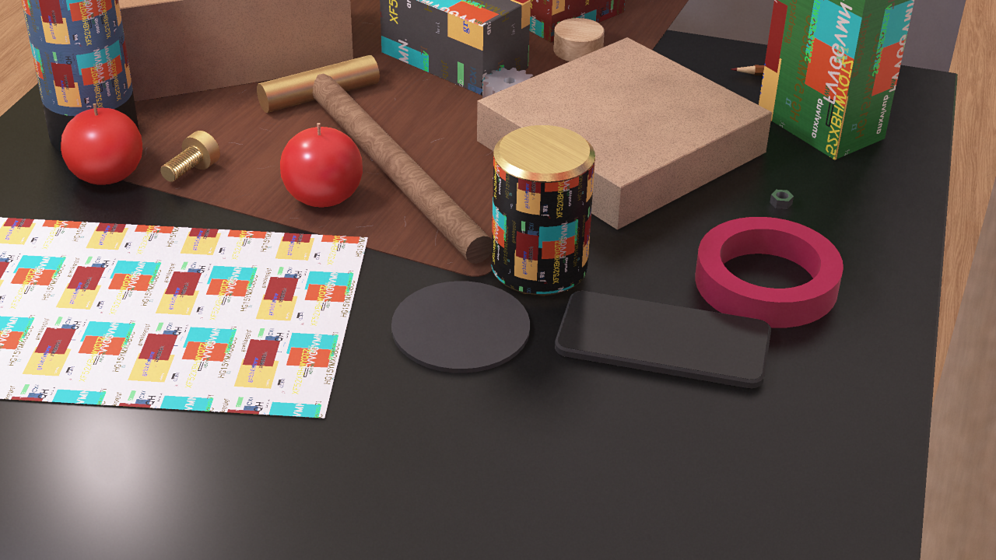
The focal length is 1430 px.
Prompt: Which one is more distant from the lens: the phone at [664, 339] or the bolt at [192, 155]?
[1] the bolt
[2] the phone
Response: 1

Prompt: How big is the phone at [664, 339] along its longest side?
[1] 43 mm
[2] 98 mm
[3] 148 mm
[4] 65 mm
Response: 3

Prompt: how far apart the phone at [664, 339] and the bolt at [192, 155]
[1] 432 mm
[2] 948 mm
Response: 1

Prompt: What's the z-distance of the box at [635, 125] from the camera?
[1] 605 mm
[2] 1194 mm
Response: 2

